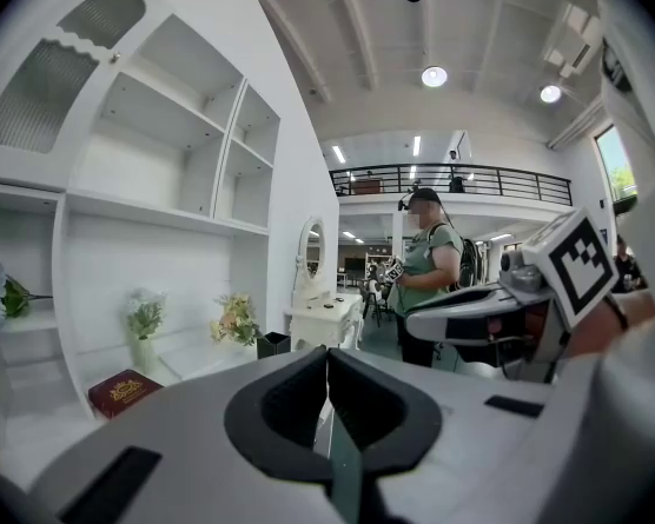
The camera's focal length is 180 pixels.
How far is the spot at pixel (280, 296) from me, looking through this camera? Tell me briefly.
The camera is 133.5cm from the spot at pixel (280, 296).
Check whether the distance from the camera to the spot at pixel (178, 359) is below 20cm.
No.
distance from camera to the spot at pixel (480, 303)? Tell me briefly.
Maybe 12.4cm.
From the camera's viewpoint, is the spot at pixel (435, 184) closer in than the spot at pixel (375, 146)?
Yes.
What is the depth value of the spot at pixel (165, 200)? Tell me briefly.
52.4cm or so.
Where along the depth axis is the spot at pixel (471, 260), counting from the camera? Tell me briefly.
104.2cm.
